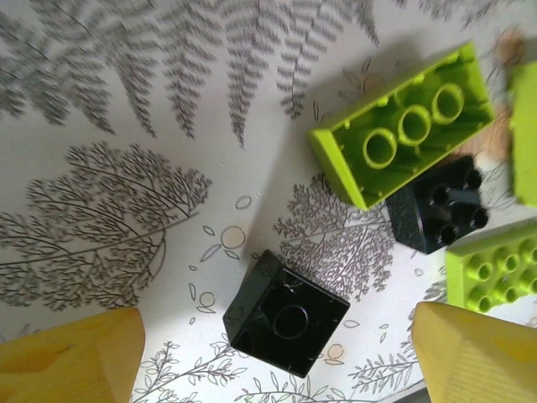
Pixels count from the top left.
- To check whether a tray fits between them, you run a ruler from the black cube lego seen at (437, 209) toward the green lego seen at (521, 115). Which way in the picture does it point, right or left?
- right
- From the viewpoint of someone standing in front of the camera but facing toward the lens, on which side, right or left, does the lime-green lego seen at (377, 144) sit relative to the green lego seen at (521, 115)?
- right
- Moving the black cube lego seen at (437, 209) the least distance sideways to touch a side border, which border, left or right, would it touch?
- right
- Scanning this photo from top to bottom, which of the black cube lego seen at (437, 209) or the lime-green lego seen at (377, 144) do you reach last?
- the black cube lego
